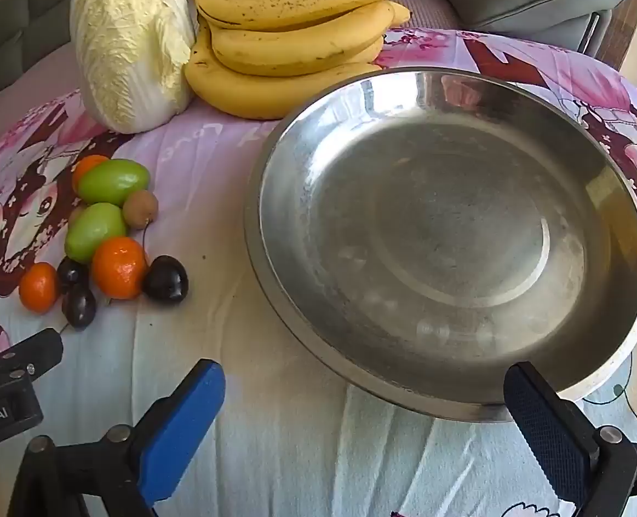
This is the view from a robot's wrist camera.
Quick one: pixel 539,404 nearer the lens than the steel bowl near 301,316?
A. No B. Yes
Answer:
B.
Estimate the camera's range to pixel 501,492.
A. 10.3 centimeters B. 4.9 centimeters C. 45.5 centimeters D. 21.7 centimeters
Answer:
A.
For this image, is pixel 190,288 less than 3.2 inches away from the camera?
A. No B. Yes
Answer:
A.
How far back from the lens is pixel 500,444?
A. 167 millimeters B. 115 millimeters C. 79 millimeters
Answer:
B.
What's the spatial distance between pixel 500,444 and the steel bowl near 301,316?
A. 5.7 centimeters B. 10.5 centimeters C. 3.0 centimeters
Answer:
B.
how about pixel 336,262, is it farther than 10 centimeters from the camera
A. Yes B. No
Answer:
A.
